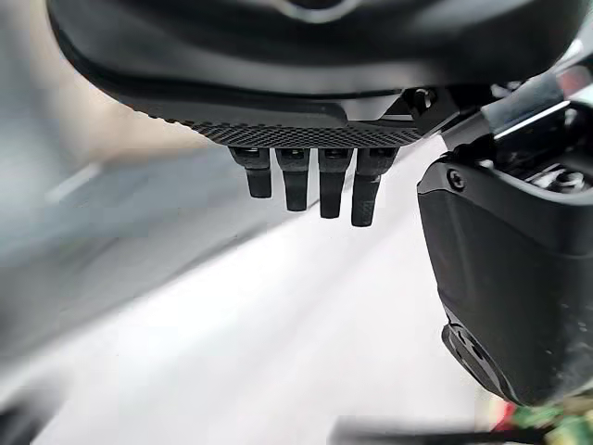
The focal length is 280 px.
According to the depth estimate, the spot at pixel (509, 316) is seventy millimetres from the camera.
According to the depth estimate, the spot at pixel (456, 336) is ninety-seven millimetres from the camera.
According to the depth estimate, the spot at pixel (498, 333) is seventy-six millimetres from the camera.
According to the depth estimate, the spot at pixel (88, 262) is two hundred sixty-nine millimetres from the camera.
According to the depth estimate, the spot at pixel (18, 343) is three hundred twenty-three millimetres from the camera.
